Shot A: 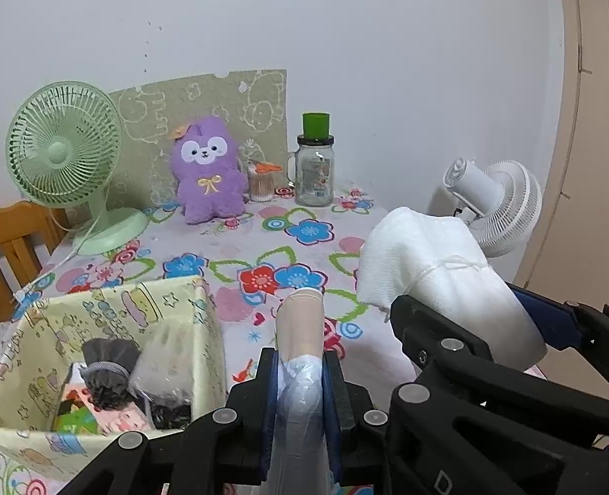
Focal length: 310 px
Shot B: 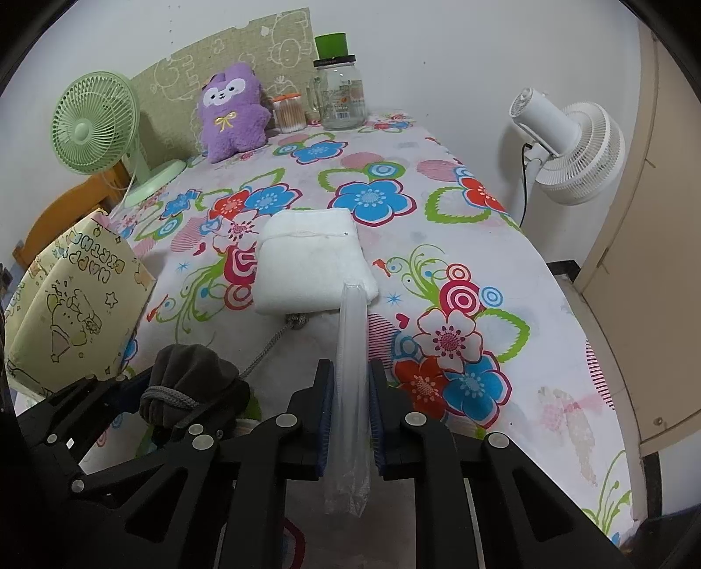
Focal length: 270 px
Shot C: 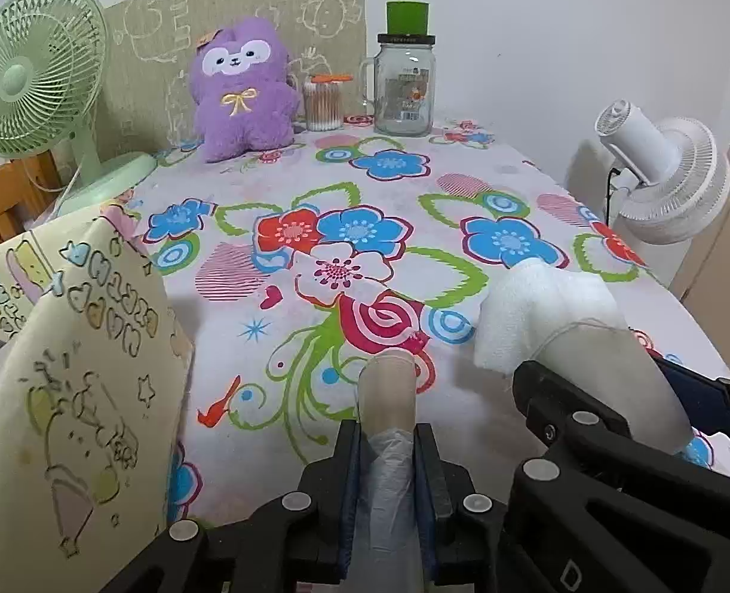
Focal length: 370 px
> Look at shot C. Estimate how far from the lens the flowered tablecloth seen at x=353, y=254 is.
25.0 centimetres
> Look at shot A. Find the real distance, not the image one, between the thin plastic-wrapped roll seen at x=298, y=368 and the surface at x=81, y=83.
50.1 centimetres
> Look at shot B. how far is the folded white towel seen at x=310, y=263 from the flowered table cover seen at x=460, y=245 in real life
11.3 centimetres
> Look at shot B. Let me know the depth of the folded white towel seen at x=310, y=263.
16.3 centimetres
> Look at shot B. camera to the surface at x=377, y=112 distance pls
47.6 centimetres
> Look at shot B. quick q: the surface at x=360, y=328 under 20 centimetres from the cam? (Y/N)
Y
